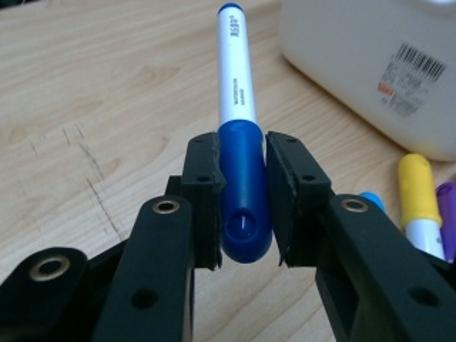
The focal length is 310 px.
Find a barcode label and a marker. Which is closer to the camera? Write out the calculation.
Barcode label: pixel (418, 60), depth ≈ 15.8 cm
Marker: pixel (242, 205), depth ≈ 9.6 cm
Compare the depths: 9.6 < 15.8
Closer to the camera: marker
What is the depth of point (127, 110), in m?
0.217
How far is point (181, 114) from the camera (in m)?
0.215
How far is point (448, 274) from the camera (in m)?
0.065
